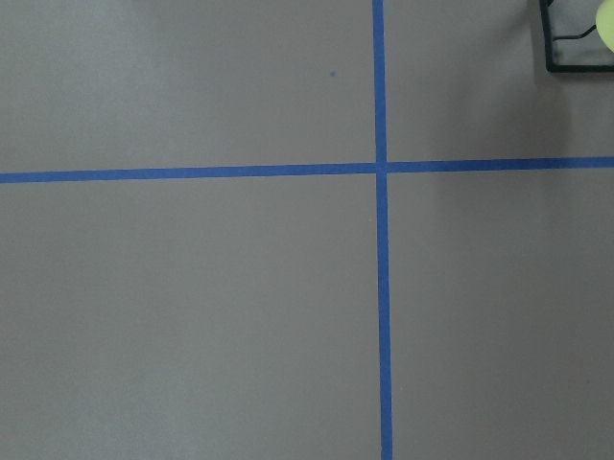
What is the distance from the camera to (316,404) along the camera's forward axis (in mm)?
416

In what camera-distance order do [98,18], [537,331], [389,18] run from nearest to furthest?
[537,331] → [389,18] → [98,18]

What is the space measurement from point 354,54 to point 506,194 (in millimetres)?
194

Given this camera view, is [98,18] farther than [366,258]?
Yes

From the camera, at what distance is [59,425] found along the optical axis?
0.439m

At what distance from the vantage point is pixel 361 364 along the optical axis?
0.413 meters

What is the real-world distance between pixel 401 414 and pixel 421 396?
25mm

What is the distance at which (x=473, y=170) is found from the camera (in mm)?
412

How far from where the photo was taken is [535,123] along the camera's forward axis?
0.408 m

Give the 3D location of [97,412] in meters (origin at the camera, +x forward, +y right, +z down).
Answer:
(0.436, -0.205, 0.177)

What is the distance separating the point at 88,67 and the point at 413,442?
483mm

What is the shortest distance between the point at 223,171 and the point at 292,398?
0.227m

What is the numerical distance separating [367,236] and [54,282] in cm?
31.5

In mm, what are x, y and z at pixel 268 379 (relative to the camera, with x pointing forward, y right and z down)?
(421, -37, 139)

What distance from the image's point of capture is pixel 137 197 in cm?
44.1

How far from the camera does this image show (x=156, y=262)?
43.7 cm

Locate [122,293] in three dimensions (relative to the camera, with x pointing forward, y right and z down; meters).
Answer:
(0.438, -0.182, 0.061)

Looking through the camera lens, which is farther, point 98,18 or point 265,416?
point 98,18

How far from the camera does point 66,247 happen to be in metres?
0.446

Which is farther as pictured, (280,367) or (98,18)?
(98,18)

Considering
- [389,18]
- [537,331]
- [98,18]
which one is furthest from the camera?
[98,18]

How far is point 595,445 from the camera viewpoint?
0.391m

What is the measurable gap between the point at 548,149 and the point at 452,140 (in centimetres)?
8.6
